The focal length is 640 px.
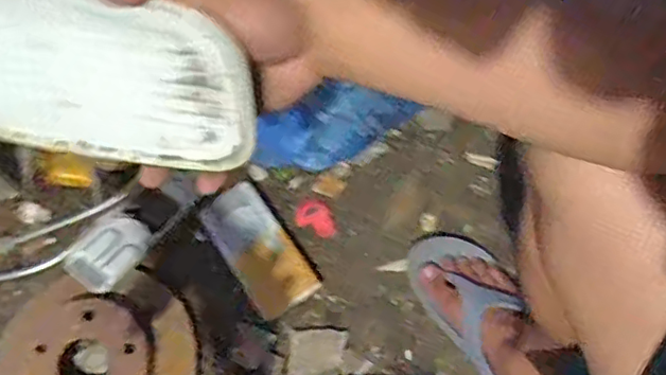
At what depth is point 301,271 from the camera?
0.816m

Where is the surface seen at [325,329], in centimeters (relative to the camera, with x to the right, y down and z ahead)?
(-1.0, 18.0, 80.2)

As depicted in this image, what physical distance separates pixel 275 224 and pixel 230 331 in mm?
146

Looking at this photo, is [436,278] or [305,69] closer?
[305,69]

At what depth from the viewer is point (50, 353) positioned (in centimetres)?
75.7

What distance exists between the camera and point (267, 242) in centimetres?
81.9

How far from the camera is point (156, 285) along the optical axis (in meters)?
0.800

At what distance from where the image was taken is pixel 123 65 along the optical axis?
33.5cm

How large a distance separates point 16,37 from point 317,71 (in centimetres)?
15.9

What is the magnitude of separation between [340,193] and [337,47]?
525 mm

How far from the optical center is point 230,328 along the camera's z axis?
0.808 m

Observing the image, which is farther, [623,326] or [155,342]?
[155,342]

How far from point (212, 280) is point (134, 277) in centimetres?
9.8

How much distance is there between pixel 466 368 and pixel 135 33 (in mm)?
600

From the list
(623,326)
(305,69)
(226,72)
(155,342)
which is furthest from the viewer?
(155,342)

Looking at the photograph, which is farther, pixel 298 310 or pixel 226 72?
pixel 298 310

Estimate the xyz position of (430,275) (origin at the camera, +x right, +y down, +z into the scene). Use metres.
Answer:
(0.120, 0.110, 0.791)

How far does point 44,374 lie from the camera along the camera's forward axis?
748 millimetres

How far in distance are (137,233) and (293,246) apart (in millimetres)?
206

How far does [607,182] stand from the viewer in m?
0.364

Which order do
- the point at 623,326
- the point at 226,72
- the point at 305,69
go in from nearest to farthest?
the point at 226,72, the point at 305,69, the point at 623,326

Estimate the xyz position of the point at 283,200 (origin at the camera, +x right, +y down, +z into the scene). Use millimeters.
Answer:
(-66, 18, 856)

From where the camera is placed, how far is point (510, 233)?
85.4 cm
